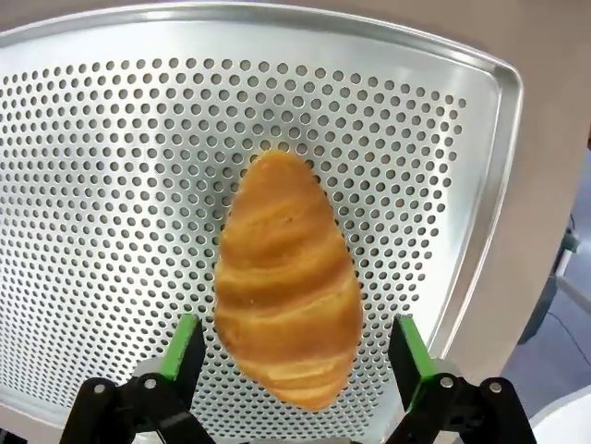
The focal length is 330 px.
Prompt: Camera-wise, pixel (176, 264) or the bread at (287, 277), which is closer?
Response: The bread at (287, 277)

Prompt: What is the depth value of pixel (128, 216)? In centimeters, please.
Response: 15.4cm

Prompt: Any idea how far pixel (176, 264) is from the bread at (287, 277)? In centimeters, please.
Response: 7.0cm

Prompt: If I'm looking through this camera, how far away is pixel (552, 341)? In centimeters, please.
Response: 143.5cm

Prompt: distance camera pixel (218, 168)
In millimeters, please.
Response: 149mm

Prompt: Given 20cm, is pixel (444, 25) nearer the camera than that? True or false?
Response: True

